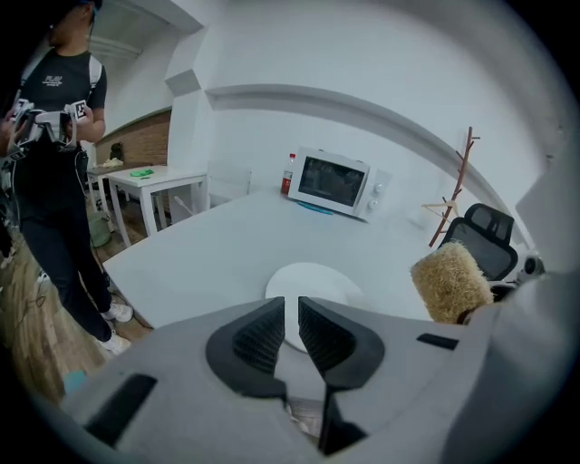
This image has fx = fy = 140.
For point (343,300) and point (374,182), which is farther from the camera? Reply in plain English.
Comparing point (343,300) with point (374,182), the object at greater depth is point (374,182).
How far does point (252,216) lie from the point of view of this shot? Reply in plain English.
Point (252,216) appears at a camera distance of 40.9 centimetres.
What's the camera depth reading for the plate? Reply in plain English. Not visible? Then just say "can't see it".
The plate has a depth from the camera of 22.7 centimetres.
